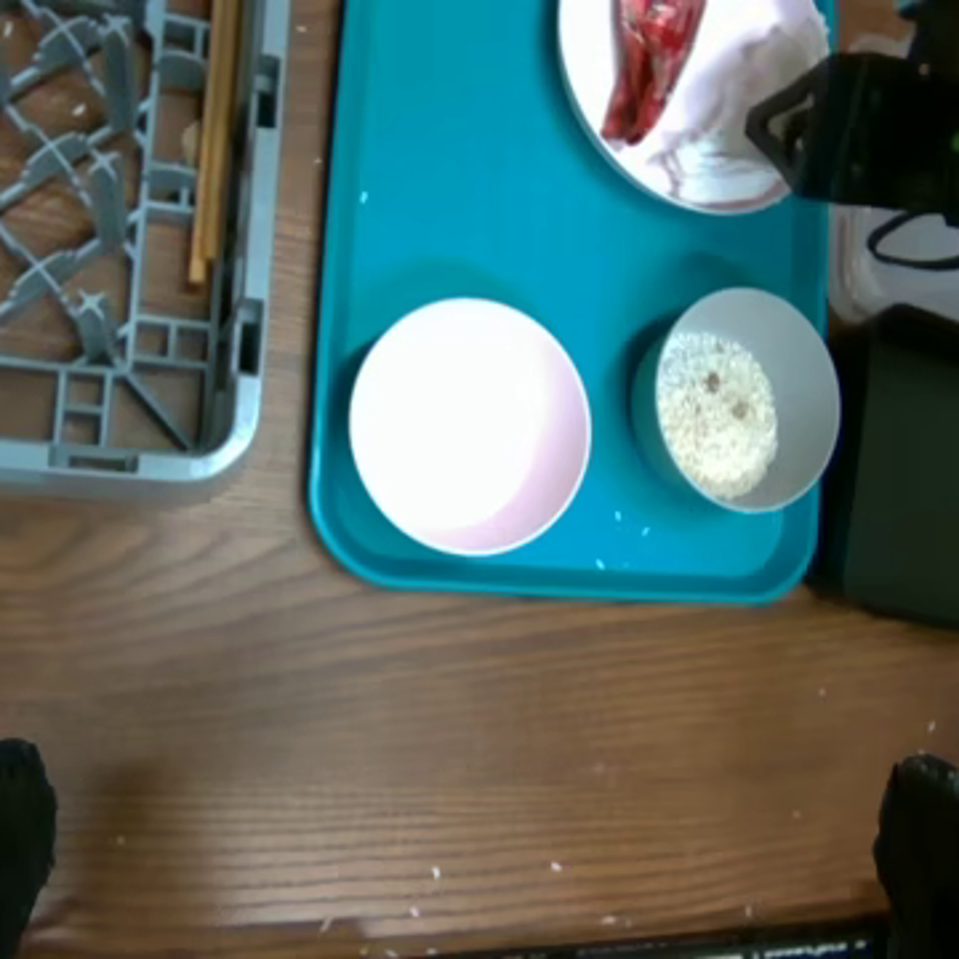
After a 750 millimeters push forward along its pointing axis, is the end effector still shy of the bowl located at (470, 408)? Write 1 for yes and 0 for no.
0
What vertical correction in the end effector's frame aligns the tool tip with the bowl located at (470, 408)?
down: 86 millimeters
